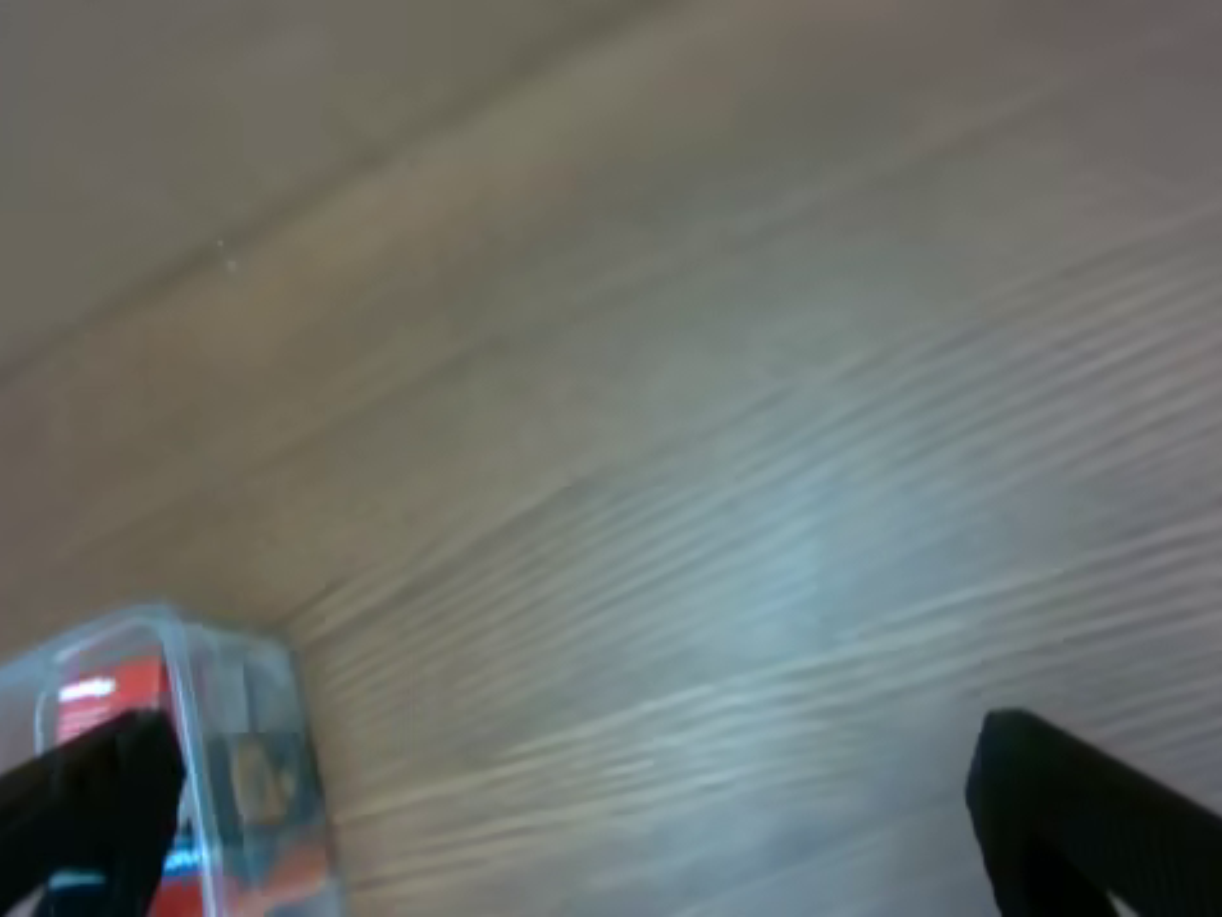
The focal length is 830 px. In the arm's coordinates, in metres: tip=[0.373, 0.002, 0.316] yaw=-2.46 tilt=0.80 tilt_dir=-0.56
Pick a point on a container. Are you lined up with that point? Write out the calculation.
Container: at (142, 659)
Spot straight below the gripper: (785, 735)
Offset right in the picture ≈ -0.311 m
Offset up in the picture ≈ 0.034 m
Picture right, in the arm's axes = (cos(yaw), sin(yaw)) = (cos(-2.46), sin(-2.46)) = (-0.777, -0.630)
Picture up, in the arm's axes = (-sin(yaw), cos(yaw)) = (0.630, -0.777)
Move = offset right · picture right + offset up · picture up = -0.311 · (-0.777, -0.630) + 0.034 · (0.630, -0.777) = (0.263, 0.170) m
Target = tip + move = (0.373, 0.002) + (0.263, 0.170) = (0.636, 0.172) m
Length of the move = √(0.263² + 0.170²) = 0.313 m
Lined up (within 0.02 m)? 0.313 ≥ 0.02, so no
